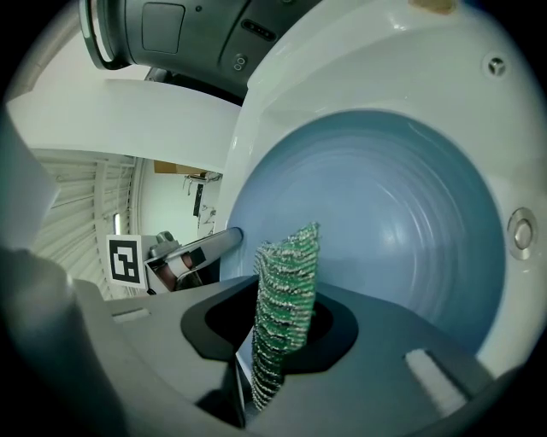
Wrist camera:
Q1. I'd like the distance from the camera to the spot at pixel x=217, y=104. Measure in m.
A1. About 0.334 m from the camera.

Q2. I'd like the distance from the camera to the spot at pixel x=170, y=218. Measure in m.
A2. About 2.164 m from the camera.

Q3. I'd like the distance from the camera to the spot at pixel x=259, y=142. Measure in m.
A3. About 0.192 m from the camera.

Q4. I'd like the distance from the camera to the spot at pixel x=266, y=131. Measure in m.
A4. About 0.189 m from the camera.

